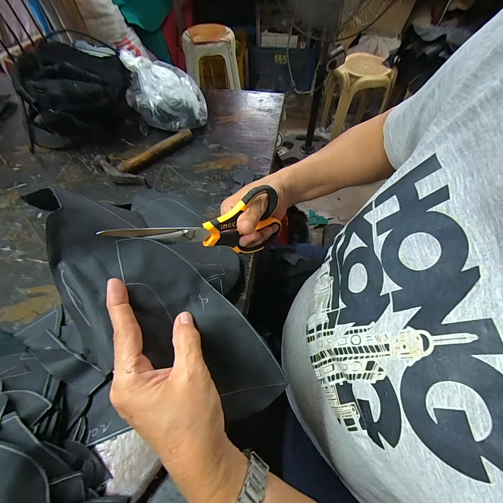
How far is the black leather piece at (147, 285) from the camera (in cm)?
21.9
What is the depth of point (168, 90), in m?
0.485
